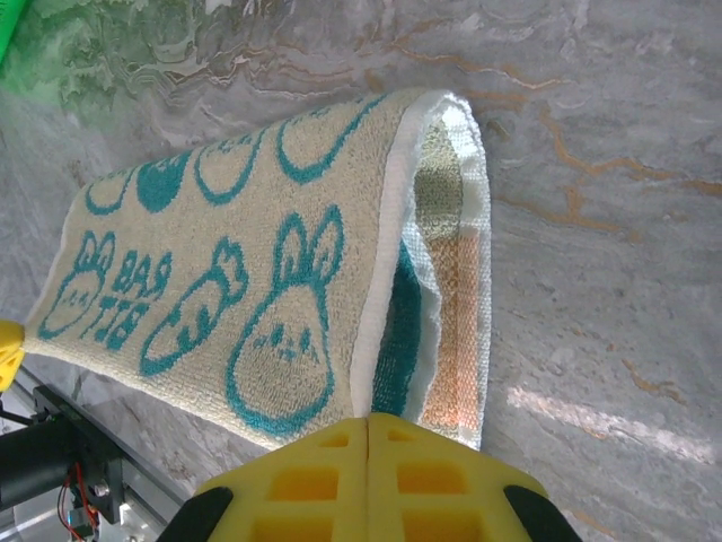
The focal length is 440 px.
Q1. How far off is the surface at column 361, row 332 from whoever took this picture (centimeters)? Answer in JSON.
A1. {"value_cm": 10.3}

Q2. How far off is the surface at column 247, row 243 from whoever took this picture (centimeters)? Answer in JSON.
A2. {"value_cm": 15.5}

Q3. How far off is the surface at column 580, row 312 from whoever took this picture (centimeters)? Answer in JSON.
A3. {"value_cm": 12.4}

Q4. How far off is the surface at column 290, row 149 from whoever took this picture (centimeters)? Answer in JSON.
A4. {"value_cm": 14.4}

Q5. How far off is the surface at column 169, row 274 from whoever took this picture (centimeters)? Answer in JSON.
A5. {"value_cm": 19.0}

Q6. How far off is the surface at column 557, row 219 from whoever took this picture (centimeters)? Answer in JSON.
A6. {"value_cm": 12.5}

